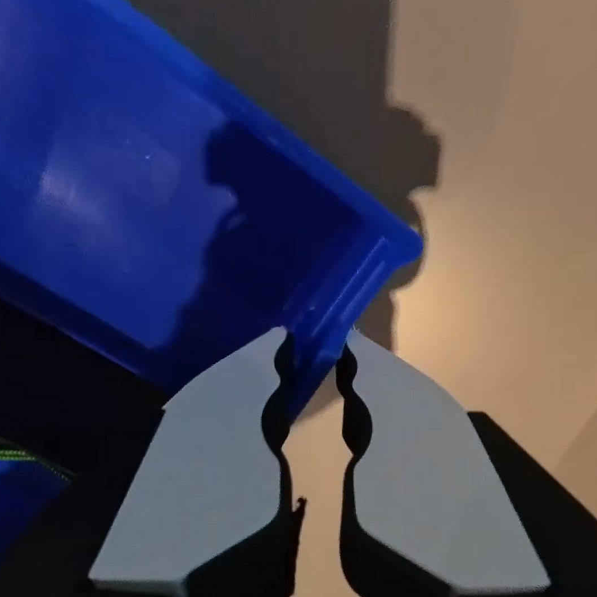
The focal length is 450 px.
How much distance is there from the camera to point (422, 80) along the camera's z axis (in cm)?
19.2

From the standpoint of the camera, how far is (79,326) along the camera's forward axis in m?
0.228

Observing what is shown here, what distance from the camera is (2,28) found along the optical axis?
0.651 feet

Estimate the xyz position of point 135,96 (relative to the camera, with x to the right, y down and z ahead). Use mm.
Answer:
(-65, -77, 200)

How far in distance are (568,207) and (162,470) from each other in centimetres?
19.7

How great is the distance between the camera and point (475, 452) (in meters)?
0.080

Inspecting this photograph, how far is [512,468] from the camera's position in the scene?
7.6cm

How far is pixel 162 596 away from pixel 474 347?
0.195 meters

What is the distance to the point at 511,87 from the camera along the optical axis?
18.9cm

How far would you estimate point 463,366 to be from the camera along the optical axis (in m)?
0.223

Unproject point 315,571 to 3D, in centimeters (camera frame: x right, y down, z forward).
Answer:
(1.2, 18.4, 27.6)

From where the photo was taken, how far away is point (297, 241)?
207mm

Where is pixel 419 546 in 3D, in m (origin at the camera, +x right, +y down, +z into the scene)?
(0.018, 0.038, 0.062)

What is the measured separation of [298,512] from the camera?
0.259 metres
